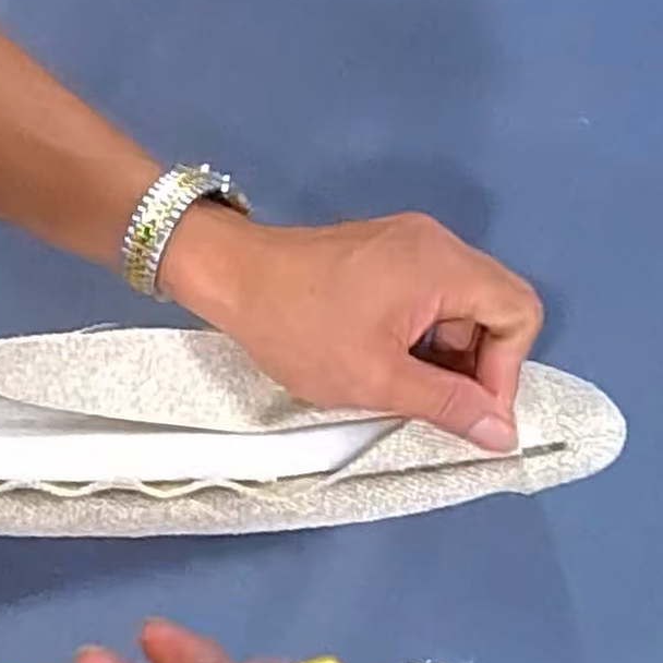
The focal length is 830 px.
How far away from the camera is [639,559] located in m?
0.576

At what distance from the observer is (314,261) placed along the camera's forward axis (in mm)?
296

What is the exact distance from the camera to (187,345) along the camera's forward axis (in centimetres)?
32.1

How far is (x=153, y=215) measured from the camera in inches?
11.76

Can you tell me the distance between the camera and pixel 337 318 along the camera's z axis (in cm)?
29.2

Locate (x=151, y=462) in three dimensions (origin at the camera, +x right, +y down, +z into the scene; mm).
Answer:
(-71, 48, 326)

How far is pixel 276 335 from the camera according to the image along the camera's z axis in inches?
11.73

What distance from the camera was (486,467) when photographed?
34.1cm

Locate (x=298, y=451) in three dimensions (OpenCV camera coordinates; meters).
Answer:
(-0.014, 0.044, 0.330)

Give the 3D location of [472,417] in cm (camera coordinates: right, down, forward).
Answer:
(5.1, 2.9, 31.4)

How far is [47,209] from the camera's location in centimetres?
31.0

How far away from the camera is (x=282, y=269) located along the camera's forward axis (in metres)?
0.296
